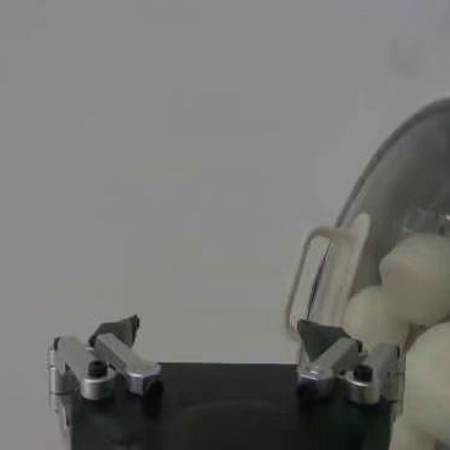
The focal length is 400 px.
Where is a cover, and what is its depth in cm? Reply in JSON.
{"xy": [446, 264], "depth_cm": 31.0}
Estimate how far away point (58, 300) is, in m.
0.612
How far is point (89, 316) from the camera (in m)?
0.610
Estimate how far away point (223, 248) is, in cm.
60.8
